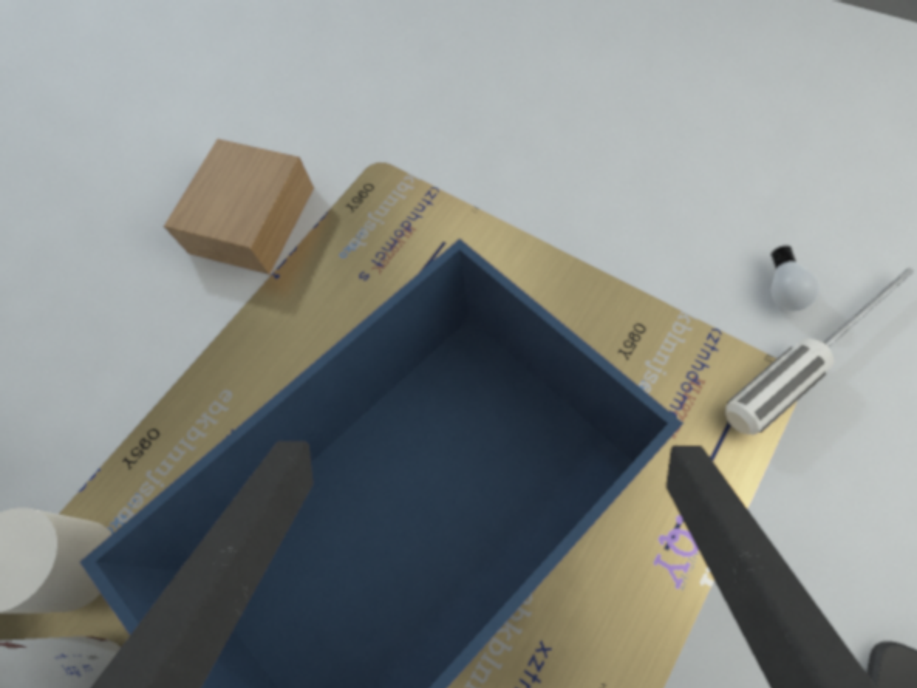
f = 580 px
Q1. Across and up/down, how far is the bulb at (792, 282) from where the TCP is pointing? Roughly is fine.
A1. Right by 167 mm / up by 3 mm

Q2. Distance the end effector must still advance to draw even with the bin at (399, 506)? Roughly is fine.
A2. ~136 mm

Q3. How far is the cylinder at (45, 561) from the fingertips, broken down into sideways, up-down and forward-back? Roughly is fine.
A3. Left by 197 mm / down by 100 mm / forward by 91 mm

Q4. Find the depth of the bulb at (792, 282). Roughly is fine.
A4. ~319 mm

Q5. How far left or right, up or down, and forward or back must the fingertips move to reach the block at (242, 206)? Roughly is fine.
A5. Left by 148 mm / up by 40 mm / forward by 236 mm

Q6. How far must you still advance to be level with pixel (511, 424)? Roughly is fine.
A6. ~164 mm

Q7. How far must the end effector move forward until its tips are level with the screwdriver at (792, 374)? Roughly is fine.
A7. ~161 mm

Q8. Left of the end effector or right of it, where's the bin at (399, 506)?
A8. Left

